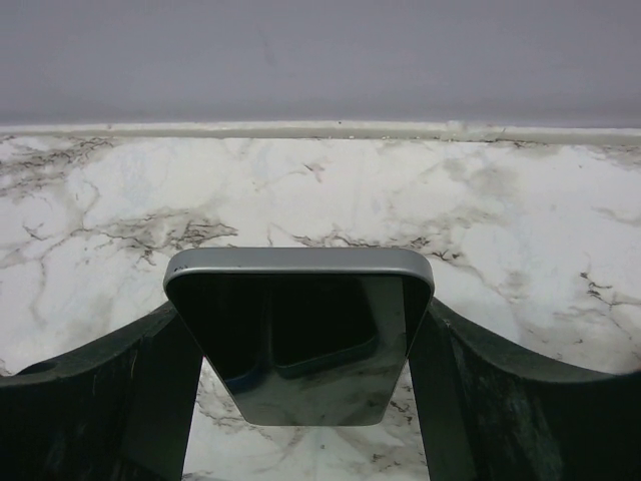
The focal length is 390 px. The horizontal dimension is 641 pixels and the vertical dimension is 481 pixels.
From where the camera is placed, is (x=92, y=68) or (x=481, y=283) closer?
(x=481, y=283)

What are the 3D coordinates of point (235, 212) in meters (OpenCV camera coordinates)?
(-0.059, -0.020, 0.267)

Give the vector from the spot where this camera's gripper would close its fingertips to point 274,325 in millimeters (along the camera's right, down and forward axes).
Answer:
(-8, 4, -35)

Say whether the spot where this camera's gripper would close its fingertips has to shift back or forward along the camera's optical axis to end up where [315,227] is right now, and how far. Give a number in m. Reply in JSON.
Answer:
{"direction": "forward", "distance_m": 0.102}

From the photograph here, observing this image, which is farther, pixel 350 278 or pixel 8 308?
pixel 8 308

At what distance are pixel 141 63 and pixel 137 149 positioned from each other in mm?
74

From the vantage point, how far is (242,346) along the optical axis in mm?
124

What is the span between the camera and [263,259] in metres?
0.097

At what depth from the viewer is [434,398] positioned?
10.7 cm

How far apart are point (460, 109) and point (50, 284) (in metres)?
0.310

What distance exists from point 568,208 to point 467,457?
7.32 inches

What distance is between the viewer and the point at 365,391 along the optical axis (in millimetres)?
154

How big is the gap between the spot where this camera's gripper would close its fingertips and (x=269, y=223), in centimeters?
11.8

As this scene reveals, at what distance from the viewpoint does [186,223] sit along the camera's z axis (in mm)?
274

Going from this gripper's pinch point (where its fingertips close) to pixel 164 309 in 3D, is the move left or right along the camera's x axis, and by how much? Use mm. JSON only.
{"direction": "left", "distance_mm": 41}

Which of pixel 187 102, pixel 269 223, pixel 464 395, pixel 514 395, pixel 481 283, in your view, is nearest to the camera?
pixel 514 395

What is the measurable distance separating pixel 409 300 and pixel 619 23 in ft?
0.564

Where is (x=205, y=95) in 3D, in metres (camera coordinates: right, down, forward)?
(-0.082, -0.103, 0.275)

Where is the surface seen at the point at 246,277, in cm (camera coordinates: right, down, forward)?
(-1.9, 0.8, 9.6)

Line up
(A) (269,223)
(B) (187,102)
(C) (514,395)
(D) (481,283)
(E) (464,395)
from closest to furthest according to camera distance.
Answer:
(C) (514,395)
(E) (464,395)
(D) (481,283)
(A) (269,223)
(B) (187,102)

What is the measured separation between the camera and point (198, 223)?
0.271m

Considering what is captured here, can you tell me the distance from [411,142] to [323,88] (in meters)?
0.066

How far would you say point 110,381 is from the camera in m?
0.077

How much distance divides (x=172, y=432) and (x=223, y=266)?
51mm

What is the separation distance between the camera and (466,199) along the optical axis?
0.235 metres

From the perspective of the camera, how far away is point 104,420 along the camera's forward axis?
7.5 centimetres
